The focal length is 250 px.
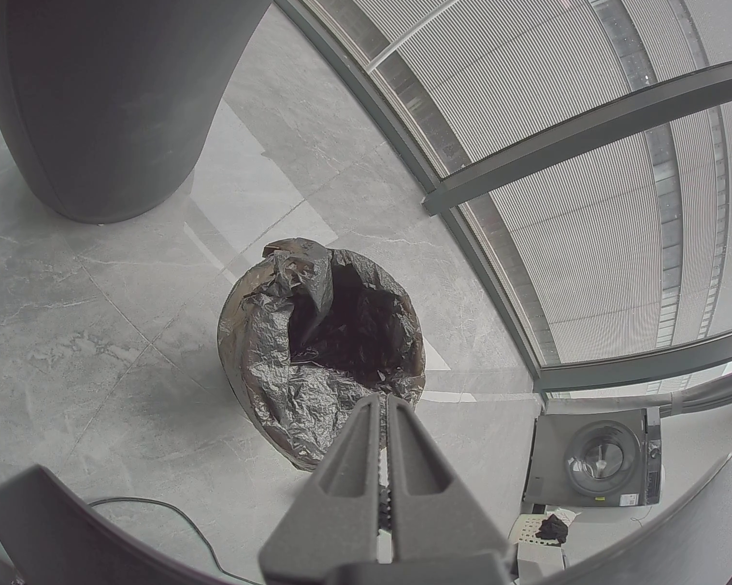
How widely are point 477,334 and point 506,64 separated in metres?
1.01

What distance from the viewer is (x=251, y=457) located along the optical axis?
14.77 inches

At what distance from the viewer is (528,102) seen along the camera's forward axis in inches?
22.66

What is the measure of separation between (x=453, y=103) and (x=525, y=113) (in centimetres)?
25.5

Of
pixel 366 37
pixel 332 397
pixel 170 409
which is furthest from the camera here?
pixel 366 37

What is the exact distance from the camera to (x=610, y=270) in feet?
2.63

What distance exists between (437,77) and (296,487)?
120.3cm

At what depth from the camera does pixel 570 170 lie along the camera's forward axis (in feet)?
2.11

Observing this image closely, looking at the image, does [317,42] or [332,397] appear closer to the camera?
[332,397]

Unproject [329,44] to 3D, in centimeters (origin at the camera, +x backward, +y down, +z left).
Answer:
(-64.0, -88.8, 14.9)

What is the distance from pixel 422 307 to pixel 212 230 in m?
0.60

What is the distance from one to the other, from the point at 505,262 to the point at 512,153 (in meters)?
0.55

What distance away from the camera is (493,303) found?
3.869ft

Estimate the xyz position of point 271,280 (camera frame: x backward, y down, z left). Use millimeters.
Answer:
(-214, -9, 83)

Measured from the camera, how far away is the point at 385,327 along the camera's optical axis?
0.34 metres

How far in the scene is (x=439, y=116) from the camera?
2.497 ft

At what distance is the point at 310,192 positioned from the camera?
0.56 meters

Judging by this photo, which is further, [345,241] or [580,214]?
[580,214]

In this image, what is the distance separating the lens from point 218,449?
34.4 centimetres

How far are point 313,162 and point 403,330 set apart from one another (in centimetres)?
49.0

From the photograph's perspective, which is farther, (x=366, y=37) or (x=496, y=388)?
(x=496, y=388)

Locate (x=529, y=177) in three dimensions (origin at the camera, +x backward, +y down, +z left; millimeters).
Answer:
(-742, -411, -598)

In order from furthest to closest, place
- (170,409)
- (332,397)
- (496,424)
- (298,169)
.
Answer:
1. (496,424)
2. (298,169)
3. (170,409)
4. (332,397)
